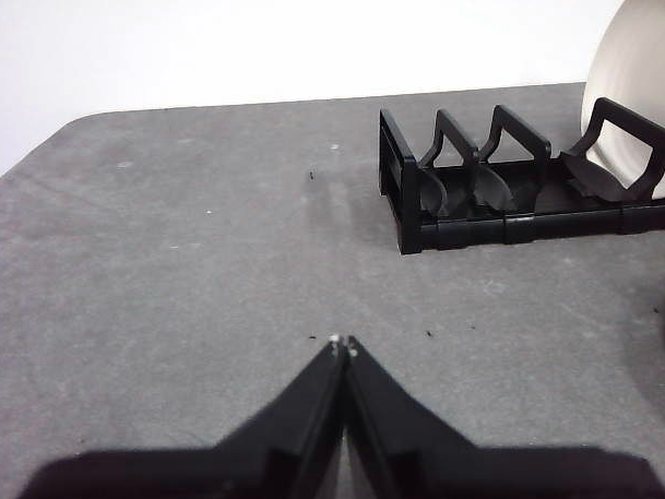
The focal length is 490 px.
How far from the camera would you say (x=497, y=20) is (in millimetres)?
712

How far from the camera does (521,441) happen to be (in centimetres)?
24.0

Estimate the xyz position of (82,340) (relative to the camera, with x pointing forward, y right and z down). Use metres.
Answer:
(0.323, -0.160, 0.058)

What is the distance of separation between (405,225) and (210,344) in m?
0.17

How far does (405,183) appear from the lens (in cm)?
36.0

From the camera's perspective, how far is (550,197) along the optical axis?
43.6cm

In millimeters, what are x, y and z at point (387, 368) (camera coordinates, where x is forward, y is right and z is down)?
(285, 32, 69)

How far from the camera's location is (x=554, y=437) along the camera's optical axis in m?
0.24

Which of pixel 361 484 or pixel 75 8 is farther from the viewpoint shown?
pixel 75 8

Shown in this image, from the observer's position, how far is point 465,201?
1.329 ft

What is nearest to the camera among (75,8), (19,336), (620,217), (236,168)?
(19,336)

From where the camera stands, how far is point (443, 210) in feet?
1.32

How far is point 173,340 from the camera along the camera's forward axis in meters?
0.32

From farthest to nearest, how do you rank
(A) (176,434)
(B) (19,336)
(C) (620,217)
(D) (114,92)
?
(D) (114,92)
(C) (620,217)
(B) (19,336)
(A) (176,434)

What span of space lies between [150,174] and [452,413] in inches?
16.67

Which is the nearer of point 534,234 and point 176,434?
point 176,434

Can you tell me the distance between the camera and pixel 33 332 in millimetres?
332

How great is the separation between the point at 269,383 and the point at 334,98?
0.56 meters

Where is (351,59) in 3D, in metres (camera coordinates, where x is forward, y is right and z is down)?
(0.731, 0.027, -0.279)

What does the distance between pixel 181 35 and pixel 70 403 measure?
577 millimetres

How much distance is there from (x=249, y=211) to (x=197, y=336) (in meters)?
0.17

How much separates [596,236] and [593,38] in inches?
19.26

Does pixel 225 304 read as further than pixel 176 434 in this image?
Yes
